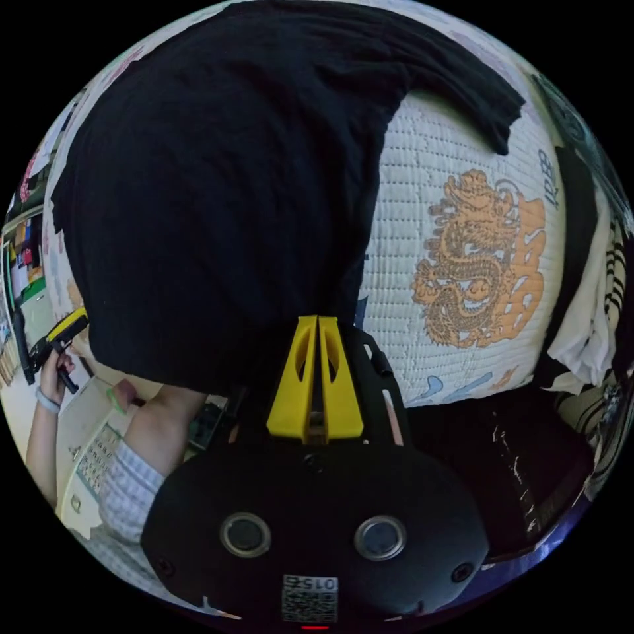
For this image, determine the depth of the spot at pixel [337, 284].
13.2 centimetres.
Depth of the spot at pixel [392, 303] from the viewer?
14.3 centimetres.
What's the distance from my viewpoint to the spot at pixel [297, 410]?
6.5 centimetres.
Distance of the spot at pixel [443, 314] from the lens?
14.2 centimetres.
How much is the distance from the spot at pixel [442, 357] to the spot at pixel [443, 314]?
4.9 centimetres.
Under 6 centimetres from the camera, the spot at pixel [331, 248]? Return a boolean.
False
